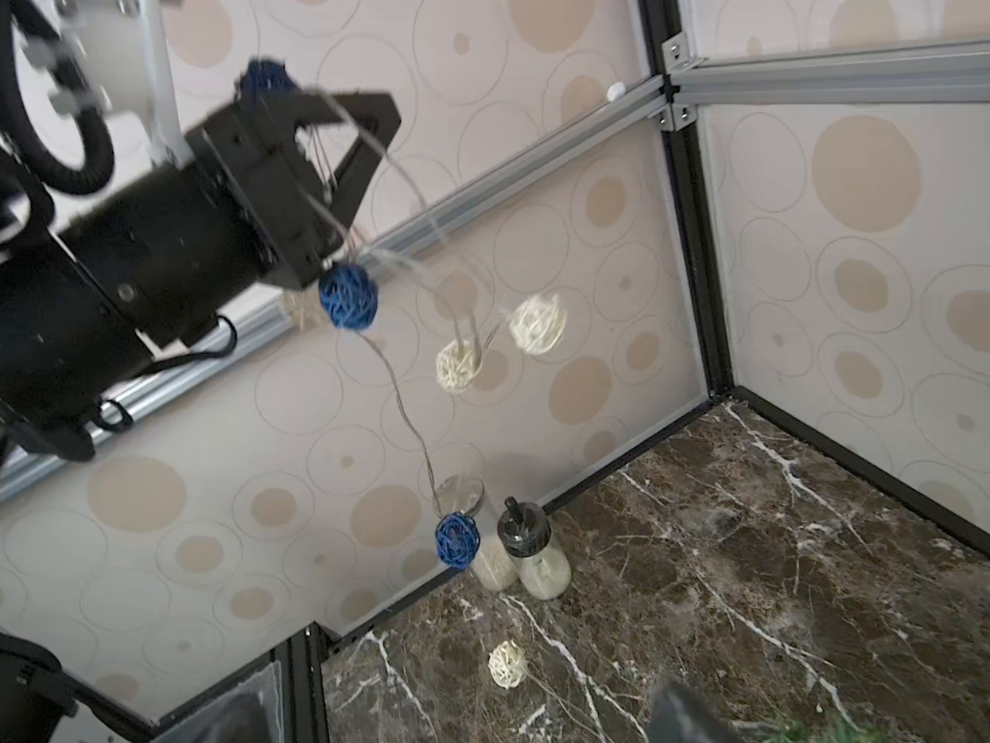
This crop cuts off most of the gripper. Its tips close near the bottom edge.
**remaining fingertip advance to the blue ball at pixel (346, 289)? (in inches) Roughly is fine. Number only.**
6

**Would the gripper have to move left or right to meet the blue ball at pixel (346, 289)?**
left

